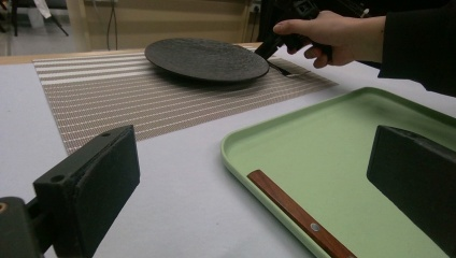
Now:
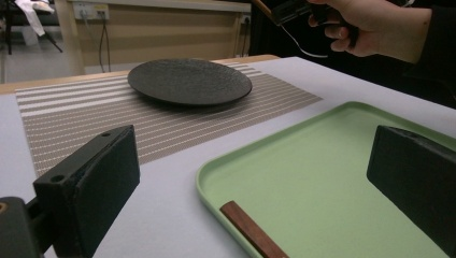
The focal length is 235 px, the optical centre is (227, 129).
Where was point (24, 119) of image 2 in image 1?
[44, 87]
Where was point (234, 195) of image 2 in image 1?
[260, 164]
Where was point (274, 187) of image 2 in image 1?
[298, 161]
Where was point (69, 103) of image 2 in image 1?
[87, 75]
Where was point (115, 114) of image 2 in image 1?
[134, 87]
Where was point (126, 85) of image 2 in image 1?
[143, 61]
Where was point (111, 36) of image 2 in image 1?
[119, 19]
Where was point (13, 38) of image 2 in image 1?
[19, 20]
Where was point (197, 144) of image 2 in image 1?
[217, 118]
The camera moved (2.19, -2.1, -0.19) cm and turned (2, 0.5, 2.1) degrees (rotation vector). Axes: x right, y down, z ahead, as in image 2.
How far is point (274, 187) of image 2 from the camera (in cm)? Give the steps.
Match in image 1: (298, 161)
Lens distortion: small
Corrected for the turn = (298, 161) rotated by (-2, -0.5, -2.1) degrees = (297, 167)
Shift in x = 297 - 274 = 23 px
Pixels from centre = 297 - 227 = 70 px
Depth = (focal length * move right - pixels from centre * move ahead) / shift = (235 * 2.19 - 70 * (-0.19)) / 23 = (514.65 - (-13.3)) / 23 = 527.95 / 23 = 23.0 cm
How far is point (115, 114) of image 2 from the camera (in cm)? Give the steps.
Match in image 1: (134, 87)
Lens distortion: small
Corrected for the turn = (134, 87) rotated by (-2, -0.5, -2.1) degrees = (131, 99)
Shift in x = 131 - 115 = 16 px
Pixels from centre = 131 - 227 = -96 px
Depth = (focal length * move right - pixels from centre * move ahead) / shift = (235 * 2.19 - (-96) * (-0.19)) / 16 = (514.65 - 18.24) / 16 = 496.41 / 16 = 31.0 cm
